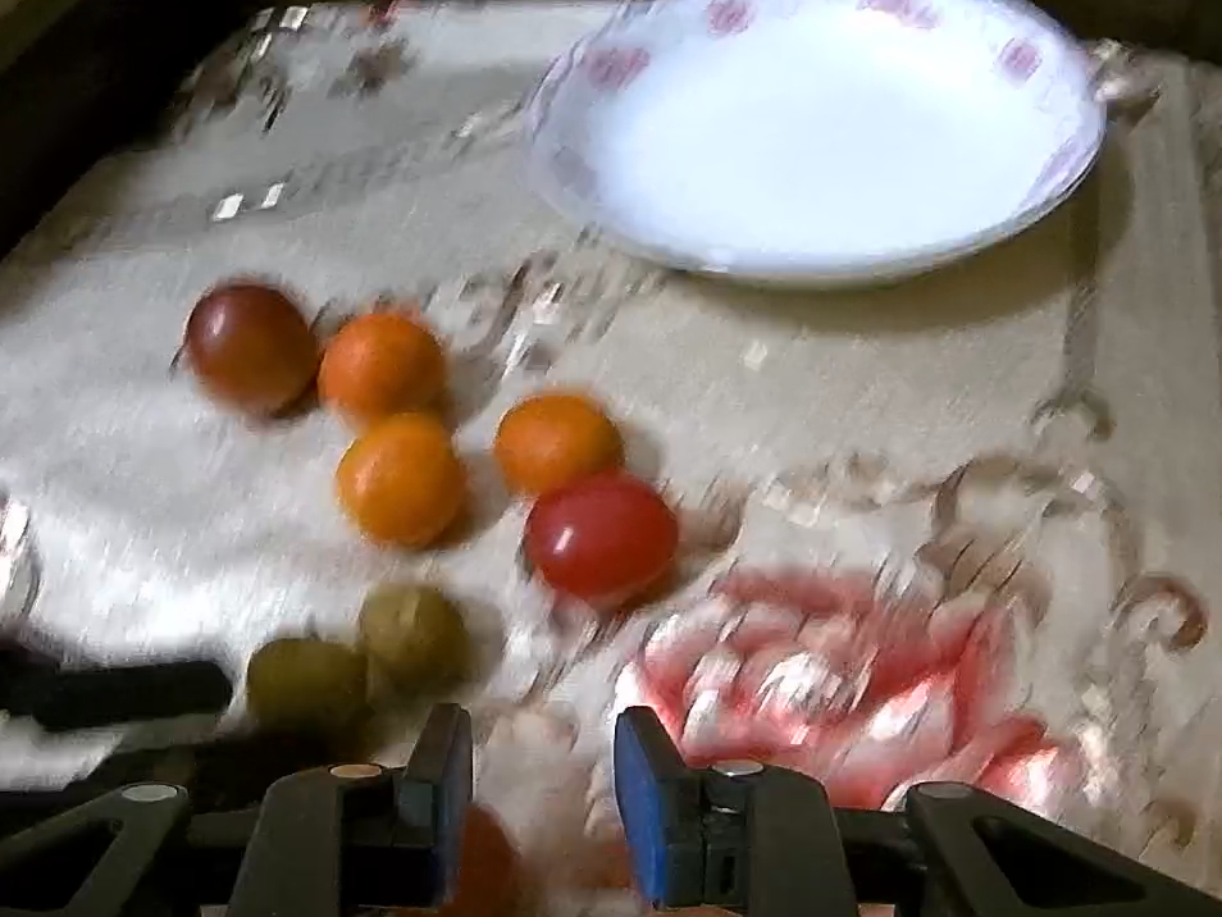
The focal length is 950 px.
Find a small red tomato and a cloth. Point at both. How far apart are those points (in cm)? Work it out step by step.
Small red tomato: pixel (603, 535), depth ≈ 20.0 cm
Cloth: pixel (1194, 432), depth ≈ 19.7 cm
Offset across the image ≈ 15.2 cm
Depth offset = 20.0 - 19.7 = 0.3 cm
Total distance = √(offset across the image² + depth offset²) = √(15.2² + 0.3²) = 15.2 cm
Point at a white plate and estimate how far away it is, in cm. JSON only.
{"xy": [774, 119], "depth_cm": 29.6}
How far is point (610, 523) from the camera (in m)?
0.201
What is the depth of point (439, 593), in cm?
20.9
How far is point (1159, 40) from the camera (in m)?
0.281
